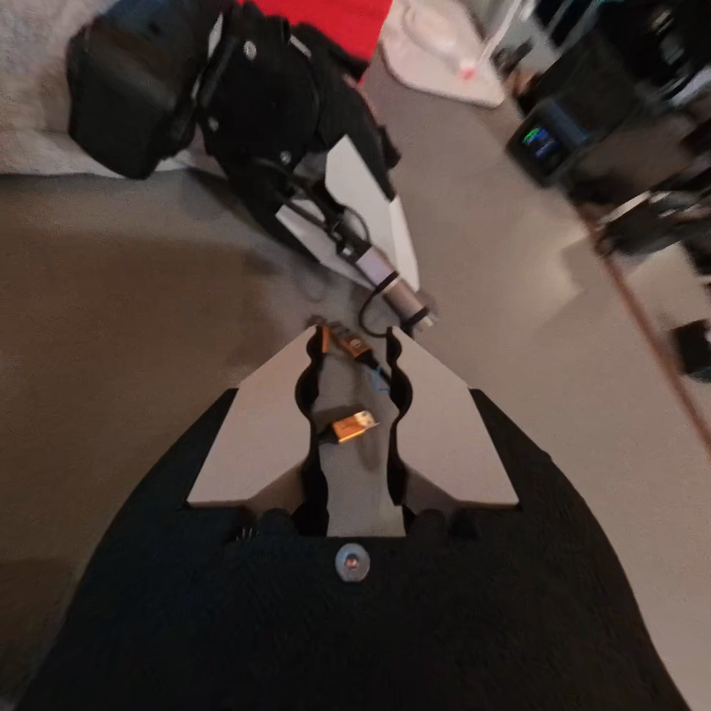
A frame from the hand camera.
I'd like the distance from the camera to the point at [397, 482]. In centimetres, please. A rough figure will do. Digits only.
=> 7
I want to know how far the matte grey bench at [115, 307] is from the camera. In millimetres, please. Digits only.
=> 178
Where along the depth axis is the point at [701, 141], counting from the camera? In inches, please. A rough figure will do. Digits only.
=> 51
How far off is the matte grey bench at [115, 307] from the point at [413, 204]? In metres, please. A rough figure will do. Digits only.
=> 0.25
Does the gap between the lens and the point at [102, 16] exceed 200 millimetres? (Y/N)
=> N.
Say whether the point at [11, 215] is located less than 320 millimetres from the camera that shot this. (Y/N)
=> Y.
